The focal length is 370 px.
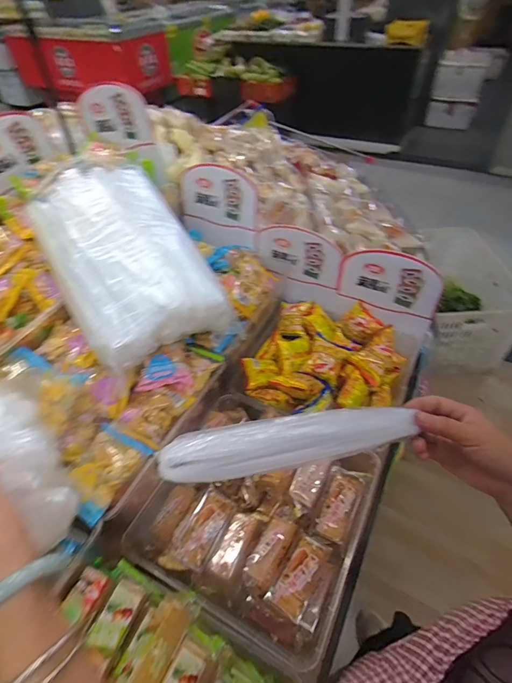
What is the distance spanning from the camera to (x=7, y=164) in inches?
31.78

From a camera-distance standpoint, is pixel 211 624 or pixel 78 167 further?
pixel 78 167

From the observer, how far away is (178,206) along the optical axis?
0.900 m

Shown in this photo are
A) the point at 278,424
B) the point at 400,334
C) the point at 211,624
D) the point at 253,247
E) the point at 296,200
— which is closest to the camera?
the point at 278,424

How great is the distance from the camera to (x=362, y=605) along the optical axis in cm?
122.4

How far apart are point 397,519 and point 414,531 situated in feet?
0.224

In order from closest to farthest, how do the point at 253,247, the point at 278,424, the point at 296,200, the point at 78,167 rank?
the point at 278,424
the point at 78,167
the point at 253,247
the point at 296,200

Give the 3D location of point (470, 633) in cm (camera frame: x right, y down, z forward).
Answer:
(15.1, 20.6, 25.8)

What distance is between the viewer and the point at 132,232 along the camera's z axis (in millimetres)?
558

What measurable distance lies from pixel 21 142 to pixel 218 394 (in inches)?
28.59

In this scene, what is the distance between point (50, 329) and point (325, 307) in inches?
22.47

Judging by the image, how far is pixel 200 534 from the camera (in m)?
0.508

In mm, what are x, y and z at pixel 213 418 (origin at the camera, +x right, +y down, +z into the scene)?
(-75, 136, 645)

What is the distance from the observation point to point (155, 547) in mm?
546

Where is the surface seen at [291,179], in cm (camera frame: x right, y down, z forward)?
(11.3, -51.4, 115.9)

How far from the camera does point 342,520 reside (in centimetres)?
52.7

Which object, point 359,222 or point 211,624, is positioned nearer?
point 211,624

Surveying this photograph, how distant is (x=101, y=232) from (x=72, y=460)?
1.103 ft

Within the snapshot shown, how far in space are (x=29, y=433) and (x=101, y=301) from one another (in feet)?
0.659

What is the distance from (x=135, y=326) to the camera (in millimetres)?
524

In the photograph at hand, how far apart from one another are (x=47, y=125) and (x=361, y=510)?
1158 millimetres

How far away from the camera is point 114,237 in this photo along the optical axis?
55.2 cm

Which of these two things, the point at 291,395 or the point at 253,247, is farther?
the point at 253,247
